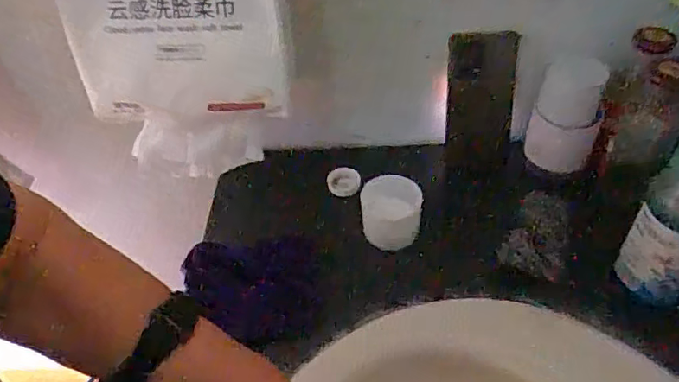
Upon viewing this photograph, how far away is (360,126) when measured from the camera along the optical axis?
2.304ft

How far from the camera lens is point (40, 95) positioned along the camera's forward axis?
661 mm

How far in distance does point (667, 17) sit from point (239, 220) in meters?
0.532

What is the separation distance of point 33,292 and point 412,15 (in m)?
0.437

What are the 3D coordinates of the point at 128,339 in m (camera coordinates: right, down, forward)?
(-0.131, 0.092, 0.334)

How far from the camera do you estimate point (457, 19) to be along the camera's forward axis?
586mm

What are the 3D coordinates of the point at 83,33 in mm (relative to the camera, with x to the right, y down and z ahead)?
(-242, -149, 504)

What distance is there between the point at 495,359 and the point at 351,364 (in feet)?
0.428

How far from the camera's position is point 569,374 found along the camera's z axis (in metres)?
0.477

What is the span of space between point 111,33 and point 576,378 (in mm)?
530

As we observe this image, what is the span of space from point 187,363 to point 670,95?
55.0 cm

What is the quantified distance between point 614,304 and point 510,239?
0.392 feet

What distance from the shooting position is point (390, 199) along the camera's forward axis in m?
0.573

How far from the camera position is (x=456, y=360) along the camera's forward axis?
1.596 feet

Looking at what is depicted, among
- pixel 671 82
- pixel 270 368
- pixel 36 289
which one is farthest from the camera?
pixel 671 82

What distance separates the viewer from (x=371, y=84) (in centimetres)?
65.1

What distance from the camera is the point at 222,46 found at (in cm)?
50.9

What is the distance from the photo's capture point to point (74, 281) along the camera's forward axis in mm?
328

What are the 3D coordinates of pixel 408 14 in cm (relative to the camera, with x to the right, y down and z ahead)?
(7.4, -18.8, 56.2)

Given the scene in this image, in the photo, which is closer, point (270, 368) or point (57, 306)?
point (57, 306)

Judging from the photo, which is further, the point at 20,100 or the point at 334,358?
the point at 20,100

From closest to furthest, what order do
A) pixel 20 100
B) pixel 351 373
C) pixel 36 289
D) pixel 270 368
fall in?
1. pixel 36 289
2. pixel 270 368
3. pixel 351 373
4. pixel 20 100

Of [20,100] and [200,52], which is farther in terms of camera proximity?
[20,100]
